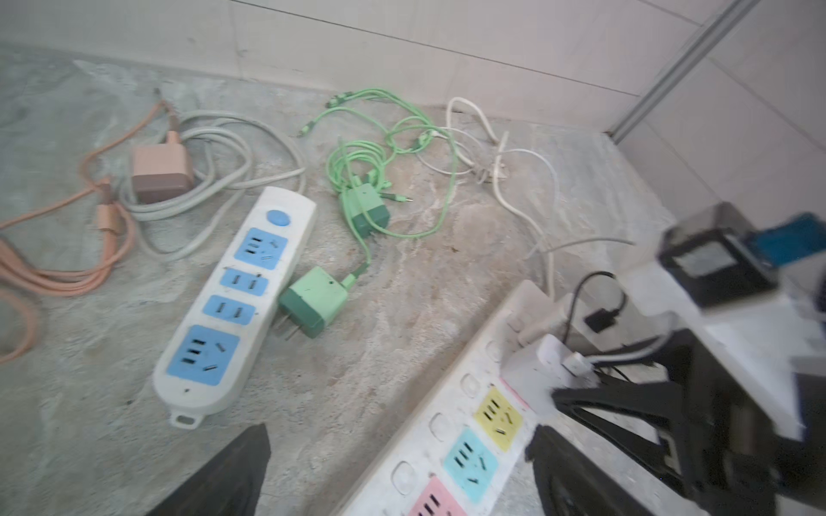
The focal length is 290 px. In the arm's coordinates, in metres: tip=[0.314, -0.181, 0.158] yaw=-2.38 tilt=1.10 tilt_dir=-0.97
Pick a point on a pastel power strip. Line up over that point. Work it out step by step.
Pastel power strip: pixel (204, 364)
Going straight down, the gripper lands at: (343, 461)
Error right in the image ≈ -0.101 m
Error up in the image ≈ 0.049 m
Image right, in the arm's axes = (cos(yaw), sin(yaw)) = (cos(-2.38), sin(-2.38)) = (-0.724, -0.690)
Image up, in the arm's axes = (-sin(yaw), cos(yaw)) = (0.690, -0.724)
Move = error right × image right + error up × image up = -0.101 × (-0.724, -0.690) + 0.049 × (0.690, -0.724) = (0.107, 0.034) m
Goal = tip + move = (0.314, -0.181) + (0.107, 0.034) = (0.421, -0.147) m
Length of the move = √(0.107² + 0.034²) = 0.112 m
Lined up to begin with (within 0.02 m)? 0.112 ≥ 0.02, so no
